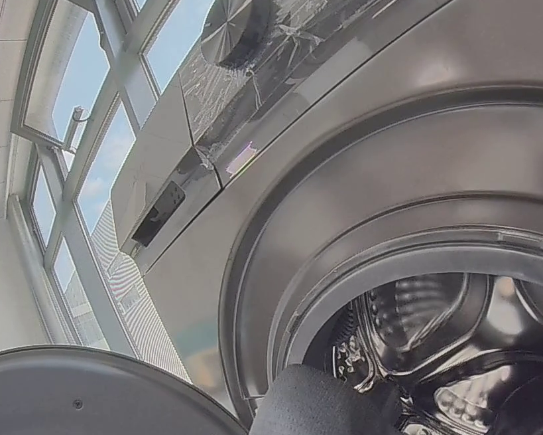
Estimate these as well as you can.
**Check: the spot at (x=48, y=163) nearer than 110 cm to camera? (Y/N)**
N.

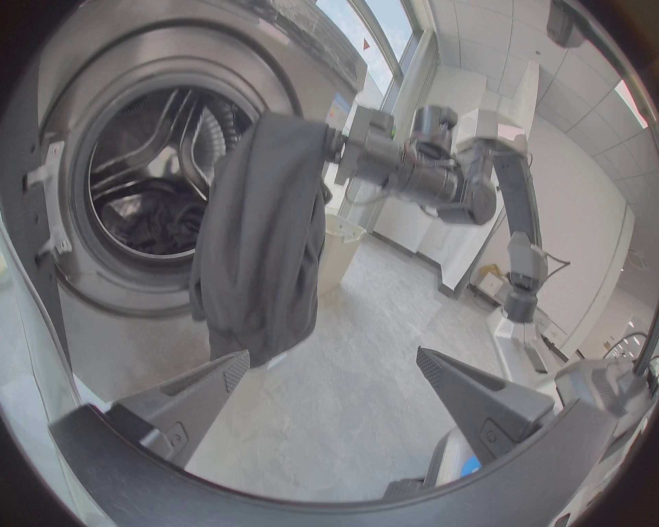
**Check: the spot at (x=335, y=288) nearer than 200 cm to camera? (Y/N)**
Y.

